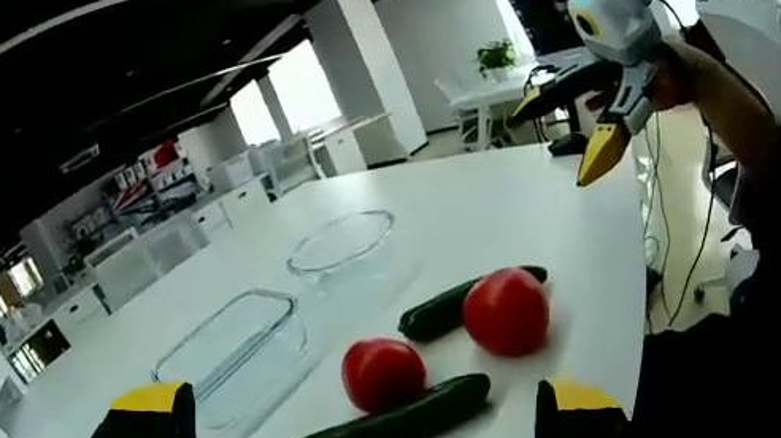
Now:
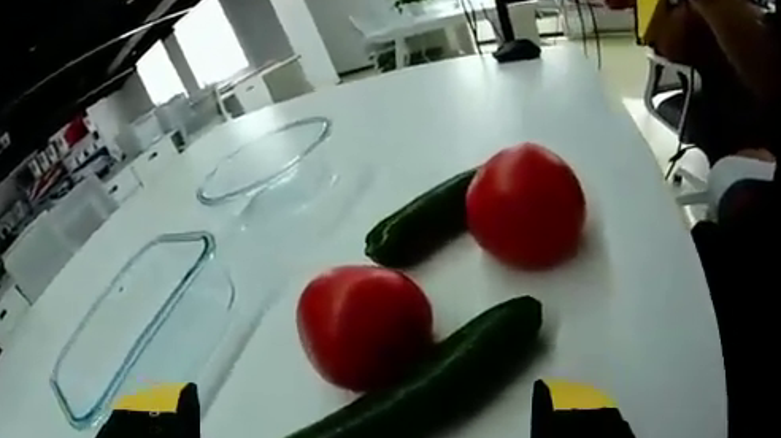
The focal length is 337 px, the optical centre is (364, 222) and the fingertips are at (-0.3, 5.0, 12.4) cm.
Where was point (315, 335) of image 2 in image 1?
[349, 376]
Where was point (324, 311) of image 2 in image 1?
[357, 363]
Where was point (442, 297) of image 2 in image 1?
[437, 365]
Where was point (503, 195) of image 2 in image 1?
[488, 306]
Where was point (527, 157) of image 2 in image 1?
[510, 281]
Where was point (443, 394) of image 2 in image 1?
[413, 423]
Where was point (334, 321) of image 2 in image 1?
[361, 369]
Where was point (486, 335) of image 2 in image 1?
[450, 392]
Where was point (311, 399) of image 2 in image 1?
[342, 415]
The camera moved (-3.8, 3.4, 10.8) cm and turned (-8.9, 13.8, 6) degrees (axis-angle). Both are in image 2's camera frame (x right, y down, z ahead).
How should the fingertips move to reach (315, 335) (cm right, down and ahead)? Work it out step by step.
Same point in image 1: (349, 376)
Lens distortion: too large to triangulate
Depth by eye: about 14.9 cm
Right of the camera: about -2.3 cm
Down from the camera: about 5.3 cm
Offset = (right, down, depth) - fingertips = (-2.3, 5.3, 14.9) - (-0.3, 5.0, 12.4) = (-2.0, 0.3, 2.5) cm
Would closing now pinch that exact spot? no
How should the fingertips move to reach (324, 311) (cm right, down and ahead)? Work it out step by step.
Same point in image 1: (357, 363)
Lens distortion: too large to triangulate
Depth by eye: about 15.1 cm
Right of the camera = (x - centre x) * depth / focal length = (324 - 364) * 15.1 / 337 = -1.8 cm
Down from the camera = (y - centre y) * depth / focal length = (311 - 222) * 15.1 / 337 = 4.0 cm
Offset = (right, down, depth) - fingertips = (-1.8, 4.0, 15.1) - (-0.3, 5.0, 12.4) = (-1.5, -1.0, 2.7) cm
Would closing now pinch that exact spot? no
